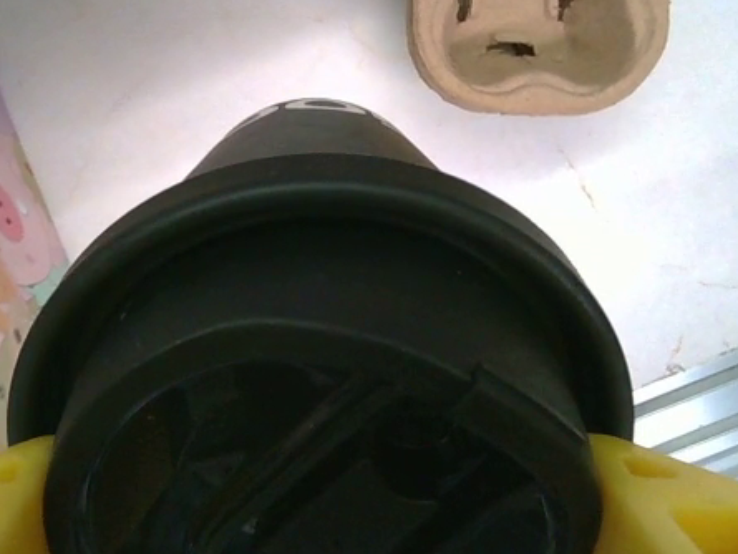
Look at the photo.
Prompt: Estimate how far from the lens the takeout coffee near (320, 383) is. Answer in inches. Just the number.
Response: 2.8

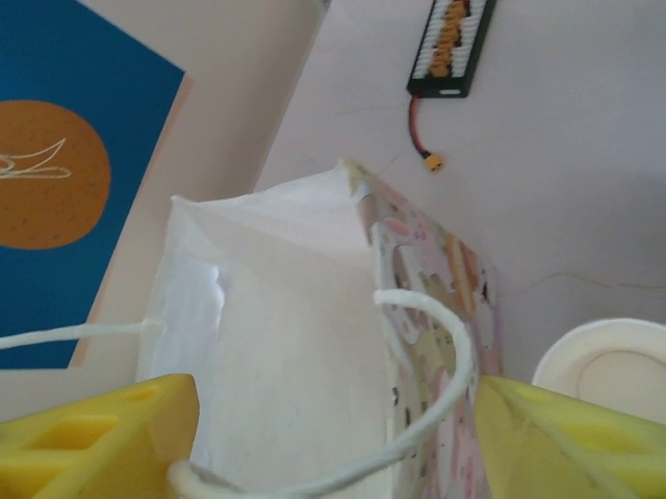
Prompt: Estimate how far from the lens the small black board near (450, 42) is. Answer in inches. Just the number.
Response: 17.1

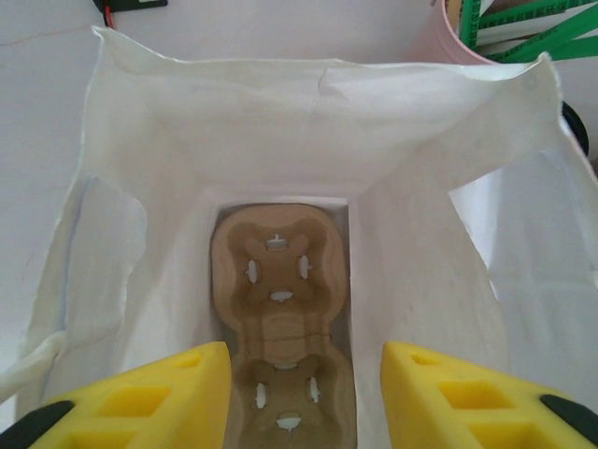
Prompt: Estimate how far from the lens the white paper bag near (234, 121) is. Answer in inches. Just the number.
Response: 5.3

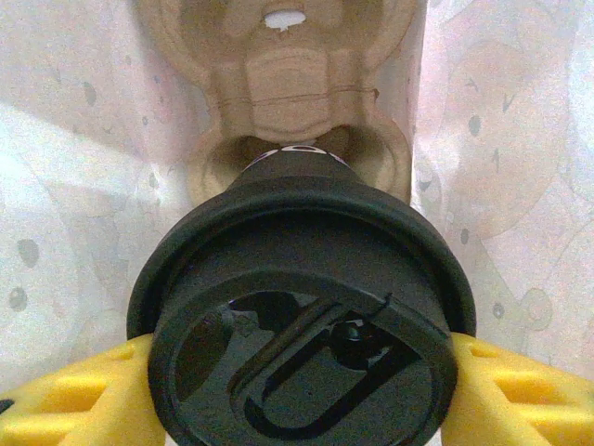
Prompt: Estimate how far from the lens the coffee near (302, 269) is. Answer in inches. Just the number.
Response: 2.6

